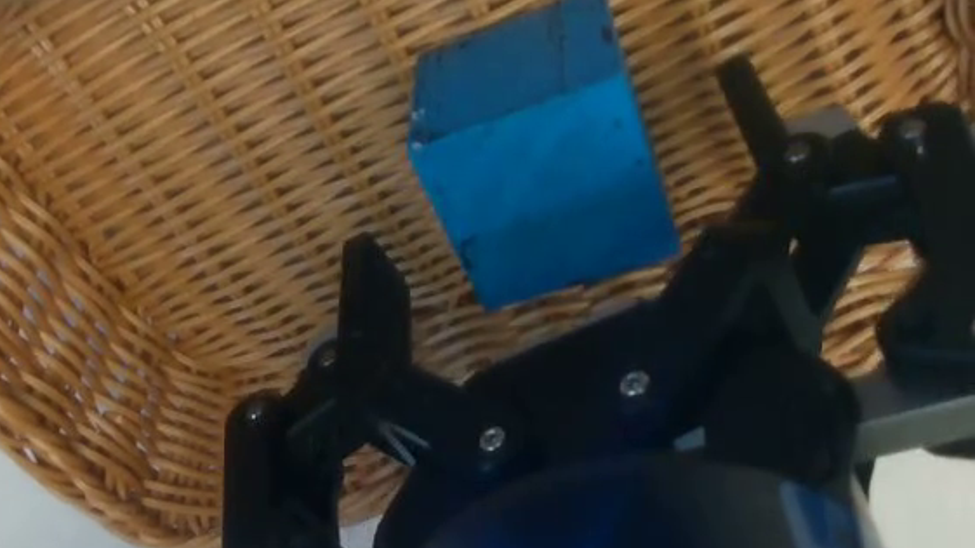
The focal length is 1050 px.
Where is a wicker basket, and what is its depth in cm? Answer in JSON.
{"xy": [72, 195], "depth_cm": 30.1}
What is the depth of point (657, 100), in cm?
27.7
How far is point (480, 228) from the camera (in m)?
0.242
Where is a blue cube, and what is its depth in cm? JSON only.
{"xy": [544, 153], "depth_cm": 23.0}
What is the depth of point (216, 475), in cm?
33.3
